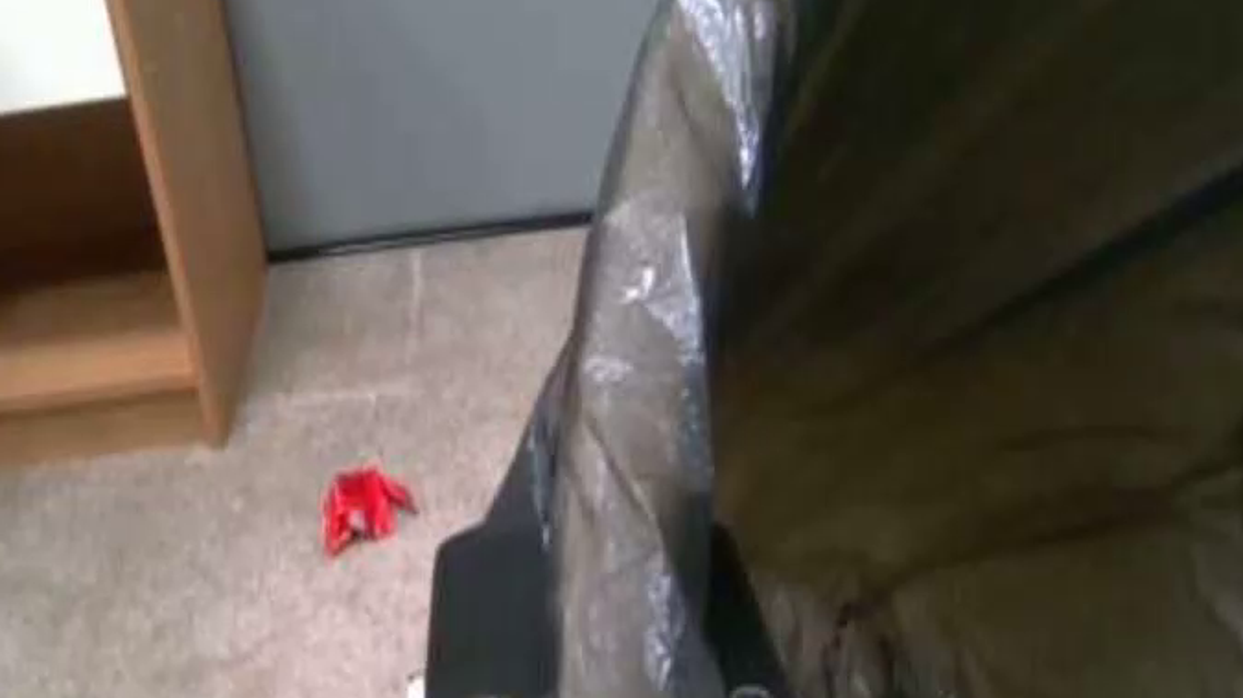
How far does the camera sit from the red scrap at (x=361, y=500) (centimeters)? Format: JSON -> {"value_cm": 84.8}
